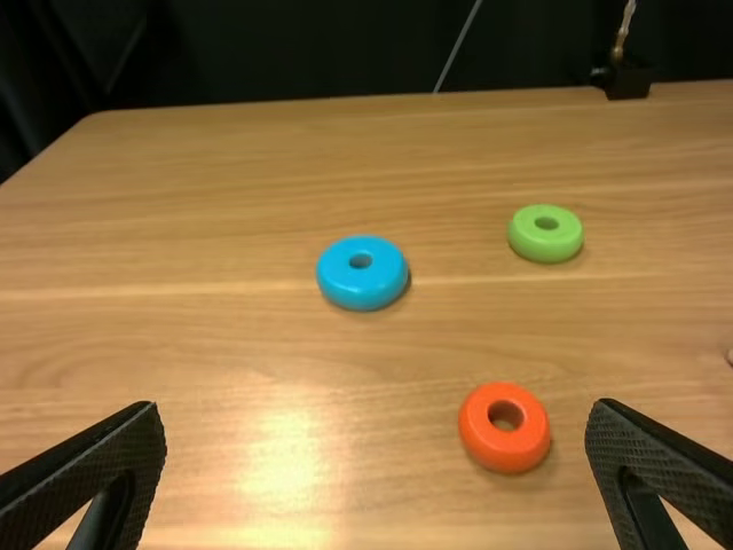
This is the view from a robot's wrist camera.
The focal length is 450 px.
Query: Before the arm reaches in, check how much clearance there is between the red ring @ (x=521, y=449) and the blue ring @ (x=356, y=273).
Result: Approx. 8.6 cm.
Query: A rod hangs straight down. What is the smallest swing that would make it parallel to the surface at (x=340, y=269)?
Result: Approx. 89 degrees.
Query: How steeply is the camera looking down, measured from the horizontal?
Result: Approx. 42 degrees.
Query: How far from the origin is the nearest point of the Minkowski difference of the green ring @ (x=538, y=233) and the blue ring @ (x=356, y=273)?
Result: Approx. 8.2 cm.
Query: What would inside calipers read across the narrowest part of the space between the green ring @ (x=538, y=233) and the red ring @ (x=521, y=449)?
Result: Approx. 11.9 cm.
